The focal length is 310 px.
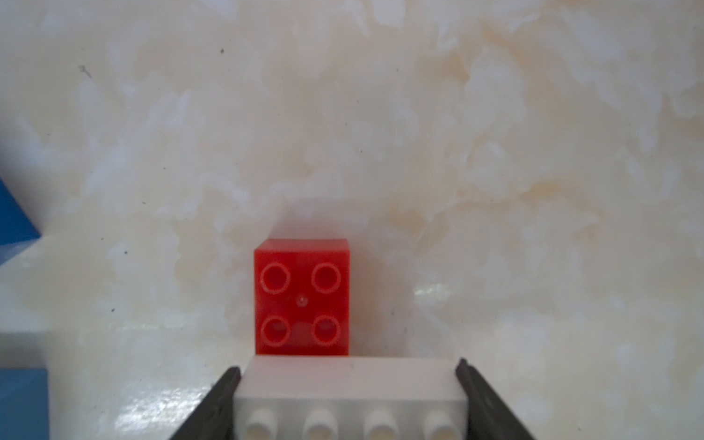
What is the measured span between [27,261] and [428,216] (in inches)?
6.08

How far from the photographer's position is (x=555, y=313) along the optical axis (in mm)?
132

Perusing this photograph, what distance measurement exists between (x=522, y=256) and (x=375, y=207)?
0.063 meters

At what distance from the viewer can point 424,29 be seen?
0.120 metres

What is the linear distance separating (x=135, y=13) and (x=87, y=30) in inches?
0.72

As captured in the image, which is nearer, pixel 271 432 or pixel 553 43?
pixel 271 432

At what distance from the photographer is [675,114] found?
0.421 feet

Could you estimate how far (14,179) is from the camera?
115mm

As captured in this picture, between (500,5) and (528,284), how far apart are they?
4.09 inches

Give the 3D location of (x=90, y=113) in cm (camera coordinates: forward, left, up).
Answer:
(11.5, 9.7, 3.7)

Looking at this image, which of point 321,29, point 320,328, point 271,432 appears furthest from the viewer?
point 321,29

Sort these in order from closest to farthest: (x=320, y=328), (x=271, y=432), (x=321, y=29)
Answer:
1. (x=271, y=432)
2. (x=320, y=328)
3. (x=321, y=29)

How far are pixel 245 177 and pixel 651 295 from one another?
17.4 cm

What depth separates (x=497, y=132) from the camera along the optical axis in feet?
0.409

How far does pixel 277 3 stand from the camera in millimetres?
116

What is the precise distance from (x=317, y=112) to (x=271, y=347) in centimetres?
7.9

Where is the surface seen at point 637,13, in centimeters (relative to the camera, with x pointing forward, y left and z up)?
(12.4, -11.4, 7.6)

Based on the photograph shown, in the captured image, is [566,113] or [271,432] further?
[566,113]

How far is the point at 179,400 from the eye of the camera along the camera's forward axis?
4.95 inches

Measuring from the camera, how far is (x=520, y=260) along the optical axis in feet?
0.424

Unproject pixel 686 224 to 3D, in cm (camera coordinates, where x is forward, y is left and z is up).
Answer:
(13.2, -14.0, -0.2)

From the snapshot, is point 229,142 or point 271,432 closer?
point 271,432

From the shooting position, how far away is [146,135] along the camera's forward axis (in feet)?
0.384
